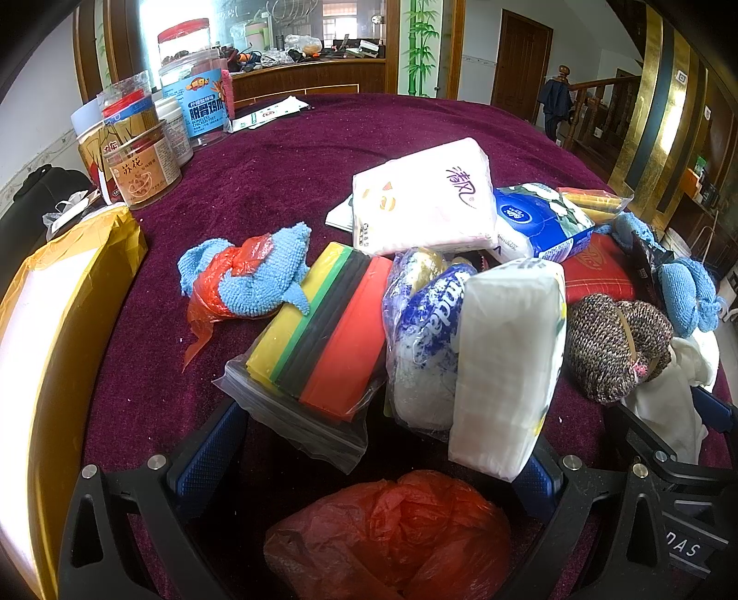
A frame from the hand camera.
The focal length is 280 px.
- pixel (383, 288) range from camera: 13 cm
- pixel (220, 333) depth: 13 cm
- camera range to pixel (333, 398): 10 cm
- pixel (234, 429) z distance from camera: 9 cm
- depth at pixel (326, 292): 12 cm
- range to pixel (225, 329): 13 cm
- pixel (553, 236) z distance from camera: 11 cm
